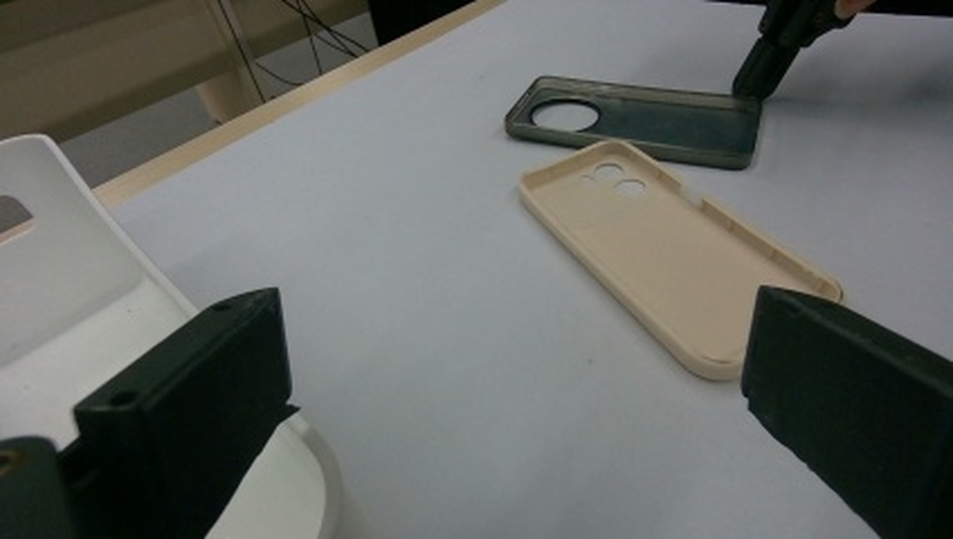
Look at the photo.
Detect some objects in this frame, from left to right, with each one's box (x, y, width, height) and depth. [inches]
- white plastic basket: [0, 135, 342, 402], 10.3 in
- dark translucent phone case: [506, 76, 256, 95], 12.9 in
- beige phone case: [521, 141, 322, 239], 9.8 in

